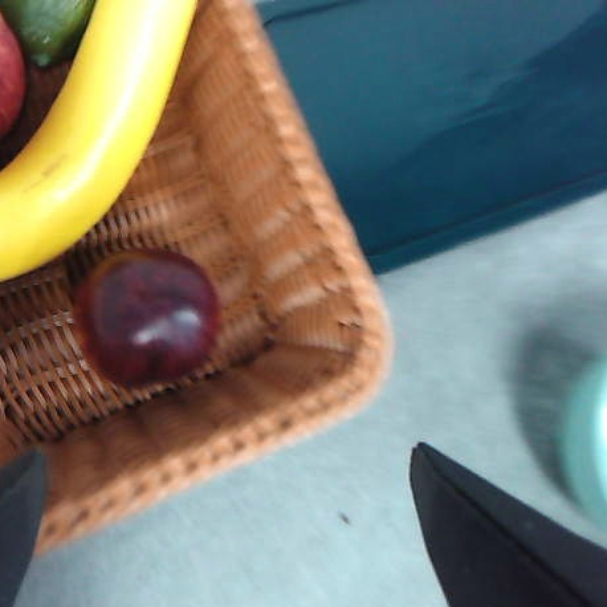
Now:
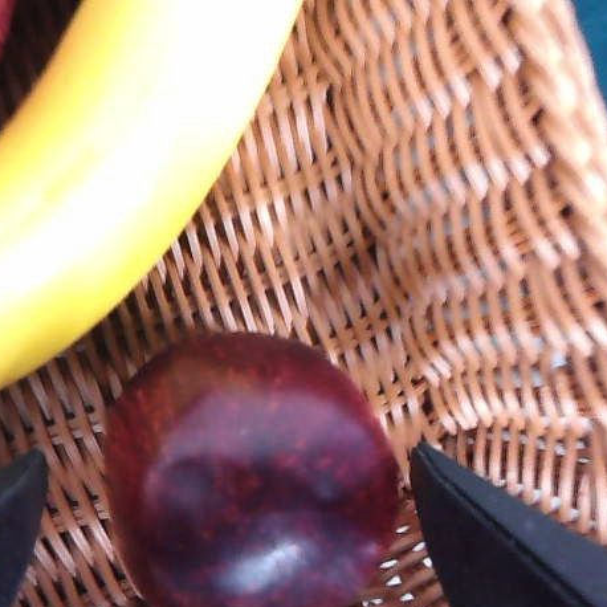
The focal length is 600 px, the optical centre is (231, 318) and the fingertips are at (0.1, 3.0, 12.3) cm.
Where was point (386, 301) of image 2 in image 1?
[235, 251]
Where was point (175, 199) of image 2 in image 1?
[114, 169]
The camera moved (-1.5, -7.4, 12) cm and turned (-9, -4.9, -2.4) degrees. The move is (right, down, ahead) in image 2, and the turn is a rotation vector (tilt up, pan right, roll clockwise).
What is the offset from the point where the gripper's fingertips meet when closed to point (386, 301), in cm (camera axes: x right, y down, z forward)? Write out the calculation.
Match in image 1: (235, 251)
Lens distortion: small
With the camera's turn undone = (235, 251) rotated by (9, 4.9, 2.4) degrees = (292, 154)
Shift in y = 154 - 301 = -147 px
Pixels from centre = 154 - 318 = -164 px
Depth = (focal length × move down - pixels from centre × move ahead) / shift = (600 × (-7.4) - (-164) × 12) / (-147) = (-4440 - (-1968)) / (-147) = -2472 / (-147) = 16.8 cm
Right of the camera = (x - centre x) × depth / focal length = (386 - 231) × 16.8 / 600 = 4.3 cm
Down from the camera = (y - centre y) × depth / focal length = (301 - 318) × 16.8 / 600 = -0.5 cm
From the fingertips = (right, down, depth) - fingertips = (4.3, -0.5, 16.8) - (0.1, 3.0, 12.3) = (4.2, -3.5, 4.5) cm
Would closing now pinch that exact spot? no
